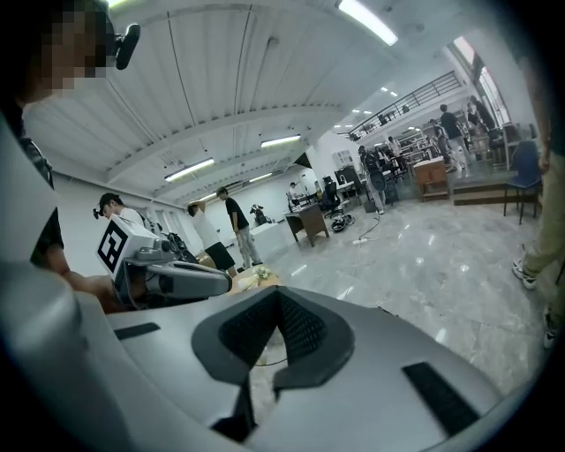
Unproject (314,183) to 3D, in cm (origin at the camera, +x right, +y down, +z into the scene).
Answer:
(138.3, -151.6, 500.0)

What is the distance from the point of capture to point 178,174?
98.88 inches

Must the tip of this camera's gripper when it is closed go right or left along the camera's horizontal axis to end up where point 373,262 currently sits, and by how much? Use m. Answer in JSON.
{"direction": "right", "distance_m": 1.135}

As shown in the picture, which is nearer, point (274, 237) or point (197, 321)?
point (197, 321)

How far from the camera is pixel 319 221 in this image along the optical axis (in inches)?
102.12

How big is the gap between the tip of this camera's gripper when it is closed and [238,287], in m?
1.221

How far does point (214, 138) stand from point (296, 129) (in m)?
2.307

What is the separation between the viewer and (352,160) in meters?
4.568

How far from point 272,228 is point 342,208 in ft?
8.127

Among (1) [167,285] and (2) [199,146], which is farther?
(2) [199,146]

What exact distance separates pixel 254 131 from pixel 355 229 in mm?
3201

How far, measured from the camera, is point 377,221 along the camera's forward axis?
228.5 cm

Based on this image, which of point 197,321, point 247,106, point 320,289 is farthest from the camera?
point 247,106

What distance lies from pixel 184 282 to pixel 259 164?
198.87 inches

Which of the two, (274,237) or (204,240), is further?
(274,237)

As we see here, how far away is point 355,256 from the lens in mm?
1674

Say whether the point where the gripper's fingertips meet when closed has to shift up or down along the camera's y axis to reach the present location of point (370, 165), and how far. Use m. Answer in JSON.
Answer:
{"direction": "up", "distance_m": 1.261}

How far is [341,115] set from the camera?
10.111 feet

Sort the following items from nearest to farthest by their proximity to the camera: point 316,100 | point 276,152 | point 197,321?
point 197,321
point 316,100
point 276,152

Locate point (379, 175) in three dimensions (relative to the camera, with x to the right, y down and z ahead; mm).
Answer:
(2116, -992, 2361)

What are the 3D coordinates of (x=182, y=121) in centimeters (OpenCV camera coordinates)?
(-155.2, -161.5, 155.3)

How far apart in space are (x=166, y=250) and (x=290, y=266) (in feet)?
7.396

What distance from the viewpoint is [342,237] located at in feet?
7.857

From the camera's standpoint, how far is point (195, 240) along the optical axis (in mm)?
4707

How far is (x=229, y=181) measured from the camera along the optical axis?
4622mm

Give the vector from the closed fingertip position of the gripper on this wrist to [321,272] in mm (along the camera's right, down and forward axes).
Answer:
(586, 632, 1601)

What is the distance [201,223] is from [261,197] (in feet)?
9.897
